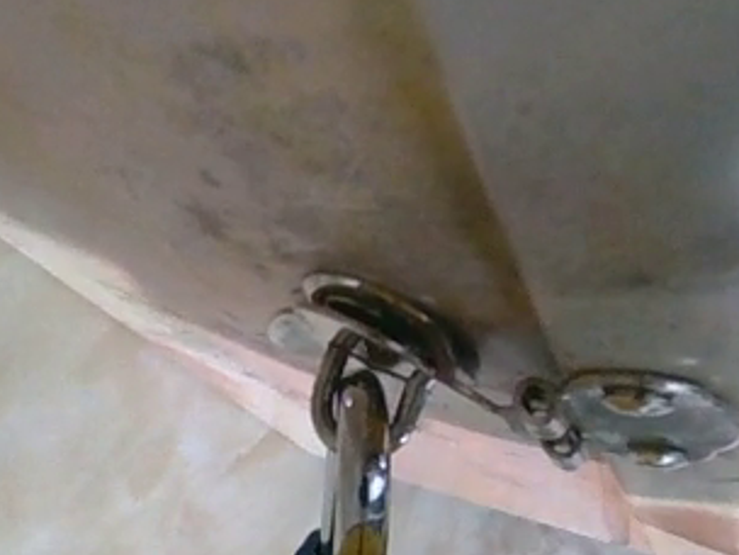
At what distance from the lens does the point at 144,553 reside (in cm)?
15.1

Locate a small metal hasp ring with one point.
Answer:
(370, 317)

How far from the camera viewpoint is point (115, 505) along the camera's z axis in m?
0.142

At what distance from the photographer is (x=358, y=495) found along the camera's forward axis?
8.2 cm

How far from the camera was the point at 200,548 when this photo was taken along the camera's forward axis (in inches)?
6.57

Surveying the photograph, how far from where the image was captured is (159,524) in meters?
0.153

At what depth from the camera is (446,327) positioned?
8.5 cm

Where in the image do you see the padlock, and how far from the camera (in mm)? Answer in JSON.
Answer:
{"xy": [356, 505], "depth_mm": 82}

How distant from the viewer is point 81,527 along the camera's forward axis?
135 millimetres
